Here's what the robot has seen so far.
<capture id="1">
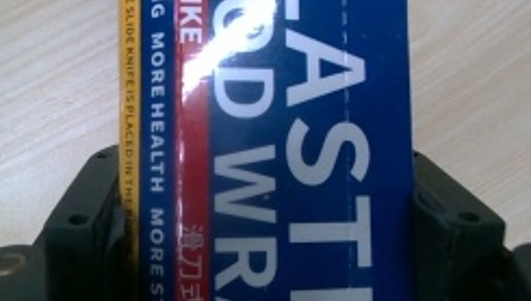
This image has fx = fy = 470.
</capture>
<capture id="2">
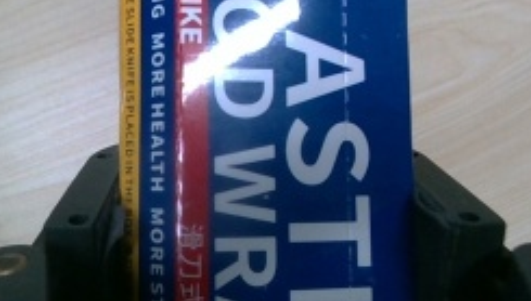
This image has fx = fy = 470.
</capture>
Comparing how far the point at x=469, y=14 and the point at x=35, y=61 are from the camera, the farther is the point at x=469, y=14.
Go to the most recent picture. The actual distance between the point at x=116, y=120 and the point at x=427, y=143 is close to 15.9 cm.
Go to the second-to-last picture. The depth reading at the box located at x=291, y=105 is 8.0 cm.
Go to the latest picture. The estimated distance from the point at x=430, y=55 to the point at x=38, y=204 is 21.2 cm.
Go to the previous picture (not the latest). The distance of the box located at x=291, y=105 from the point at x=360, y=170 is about 1.6 cm.
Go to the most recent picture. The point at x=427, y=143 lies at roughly 25.3 cm from the camera.
